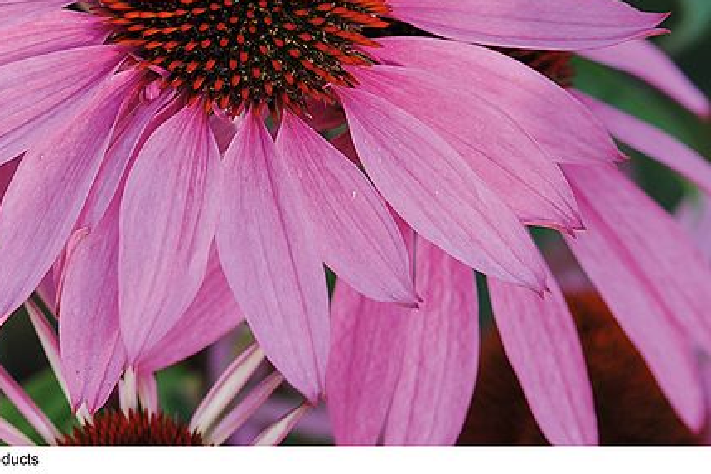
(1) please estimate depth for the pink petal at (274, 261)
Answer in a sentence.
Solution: Along the camera's viewing axis, the pink petal at (274, 261) is 0.232 metres out.
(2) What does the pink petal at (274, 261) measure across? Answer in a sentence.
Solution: To grasp the pink petal at (274, 261), the gripper must open about 0.011 metres.
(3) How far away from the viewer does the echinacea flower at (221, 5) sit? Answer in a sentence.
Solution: The echinacea flower at (221, 5) lies at roughly 0.243 metres from the camera.
